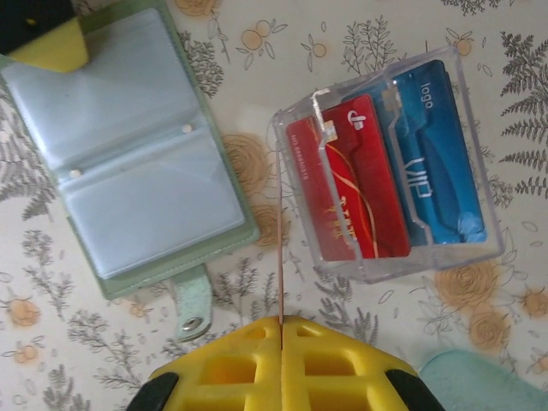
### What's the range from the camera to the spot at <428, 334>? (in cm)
22.9 centimeters

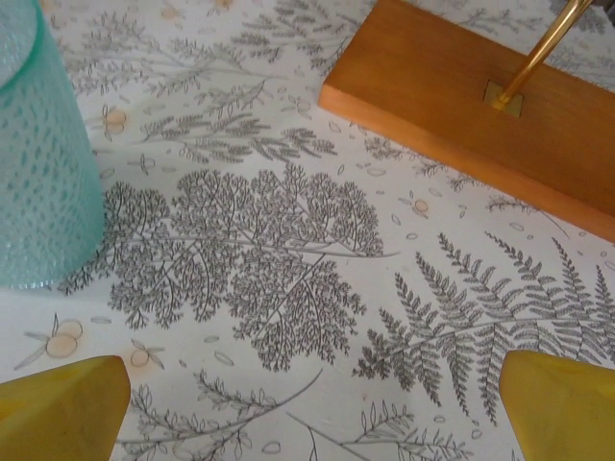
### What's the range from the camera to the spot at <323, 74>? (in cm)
24.9 centimeters

